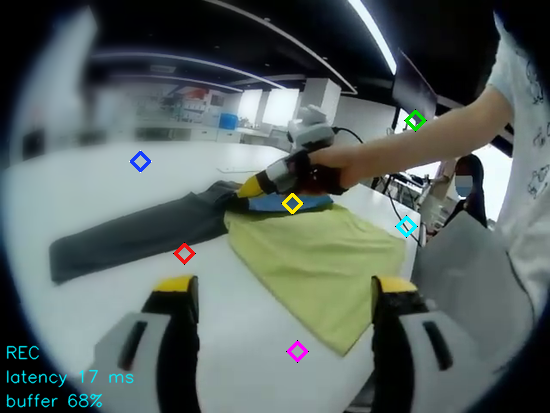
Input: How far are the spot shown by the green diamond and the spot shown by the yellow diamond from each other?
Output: As the crow flies, the spot shown by the green diamond to the spot shown by the yellow diamond is 1058 mm.
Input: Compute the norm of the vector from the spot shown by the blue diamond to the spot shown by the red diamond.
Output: From the spot shown by the blue diamond to the spot shown by the red diamond it is 496 mm.
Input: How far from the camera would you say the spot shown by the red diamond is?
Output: Measured from the camera, the spot shown by the red diamond is 210 mm away.
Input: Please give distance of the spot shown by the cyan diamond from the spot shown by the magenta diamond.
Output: The distance from the spot shown by the cyan diamond to the spot shown by the magenta diamond is 575 mm.
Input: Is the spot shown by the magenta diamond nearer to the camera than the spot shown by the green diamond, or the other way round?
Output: The spot shown by the green diamond and the spot shown by the magenta diamond differ in depth, and the closer of them is the spot shown by the magenta diamond.
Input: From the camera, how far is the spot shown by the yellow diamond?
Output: Along the camera's viewing axis, the spot shown by the yellow diamond is 419 mm out.
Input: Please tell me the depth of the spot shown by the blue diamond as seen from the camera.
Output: From the lens, the spot shown by the blue diamond is about 474 mm away.
